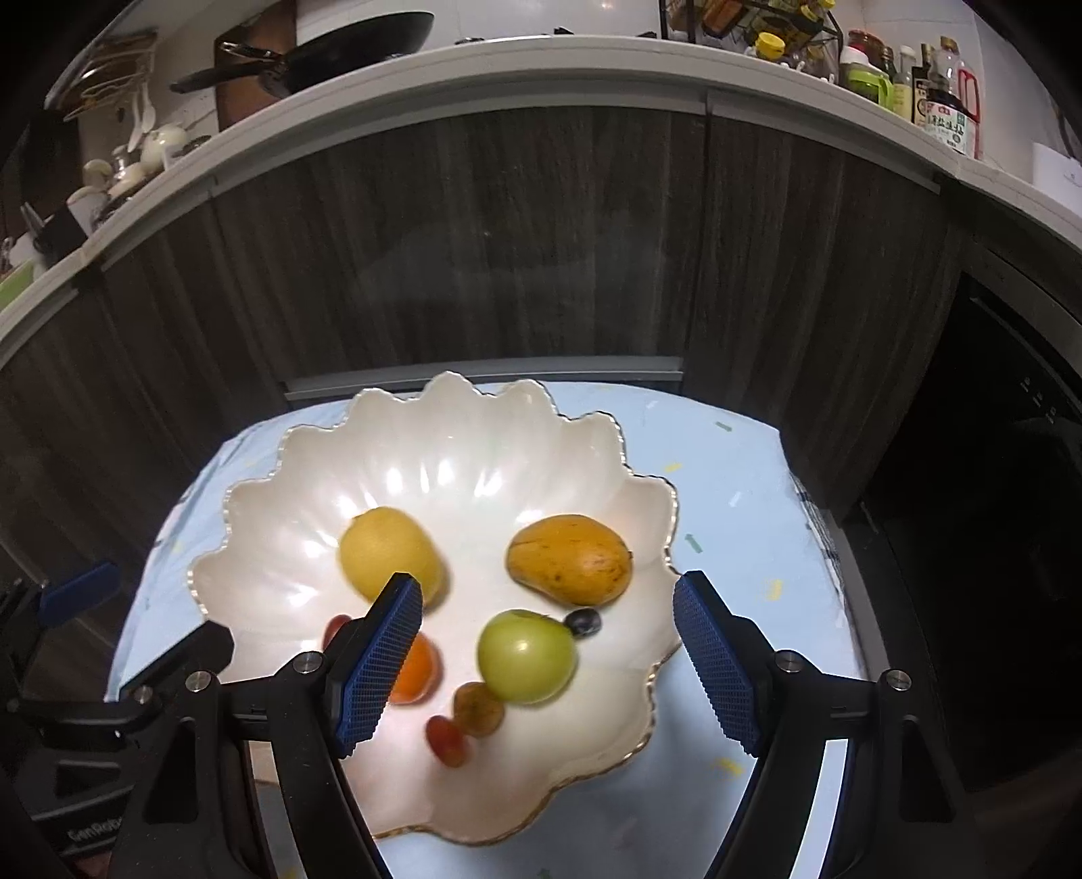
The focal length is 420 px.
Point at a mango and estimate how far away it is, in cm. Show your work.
Location: (569, 556)
Endpoints: (554, 598), (589, 517)
Size in pixels = √((589 - 554)² + (598 - 517)²) = 88 px
Real size ≈ 4.7 cm
Depth = focal length × real size / size in pixels = 420 × 4.7 / 88 = 22.4 cm
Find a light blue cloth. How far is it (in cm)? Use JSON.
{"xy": [636, 800], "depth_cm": 15.3}
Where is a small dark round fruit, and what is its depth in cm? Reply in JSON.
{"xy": [583, 621], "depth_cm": 20.6}
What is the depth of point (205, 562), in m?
0.19
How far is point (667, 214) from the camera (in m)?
0.38
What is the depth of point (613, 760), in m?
0.12
